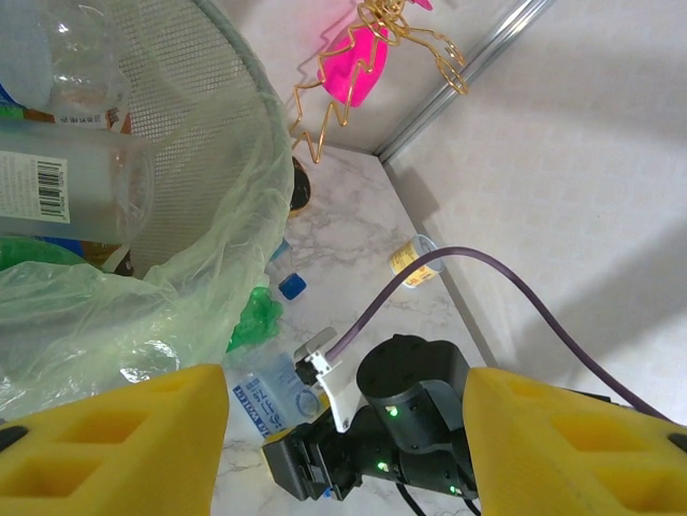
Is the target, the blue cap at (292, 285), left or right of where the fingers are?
left
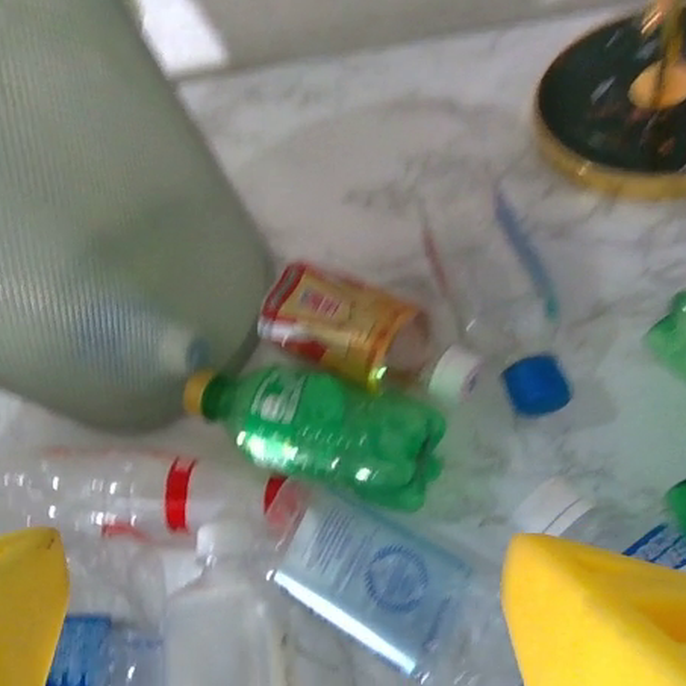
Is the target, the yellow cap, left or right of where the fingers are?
left
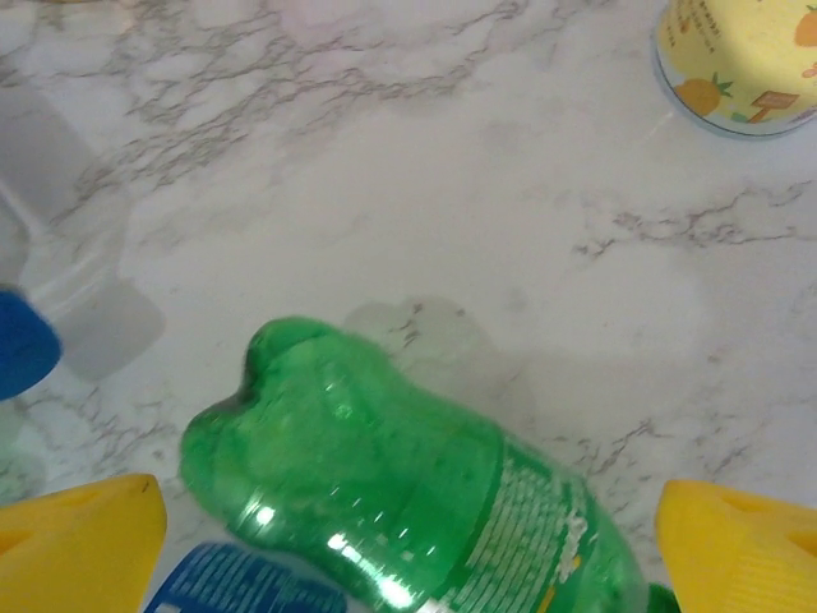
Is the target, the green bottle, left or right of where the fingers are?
left
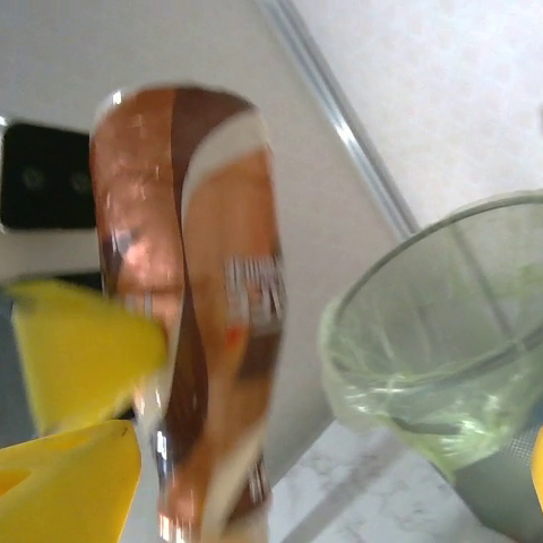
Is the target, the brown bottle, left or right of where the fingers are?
left
